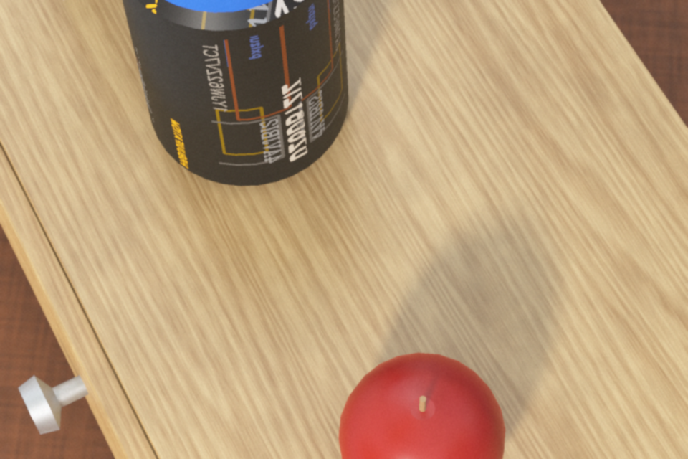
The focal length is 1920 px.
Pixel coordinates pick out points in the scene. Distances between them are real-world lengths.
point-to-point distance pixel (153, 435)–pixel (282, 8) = 18.9cm
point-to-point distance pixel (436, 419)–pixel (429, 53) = 20.7cm
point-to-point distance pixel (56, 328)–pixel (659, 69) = 37.3cm
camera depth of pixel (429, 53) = 86.8cm
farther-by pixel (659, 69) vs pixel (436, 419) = 34.2cm
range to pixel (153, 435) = 79.0cm
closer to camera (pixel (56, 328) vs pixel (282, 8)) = Pixel (282, 8)
